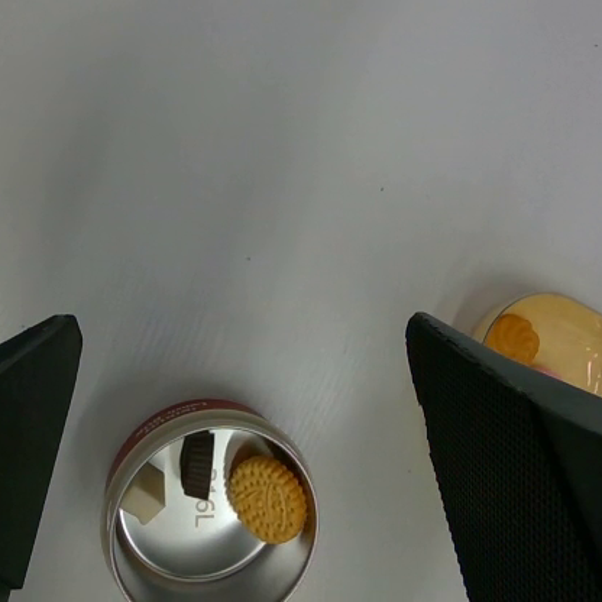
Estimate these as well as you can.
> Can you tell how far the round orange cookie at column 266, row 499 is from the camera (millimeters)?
310 mm
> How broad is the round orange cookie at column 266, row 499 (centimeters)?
4.7 cm
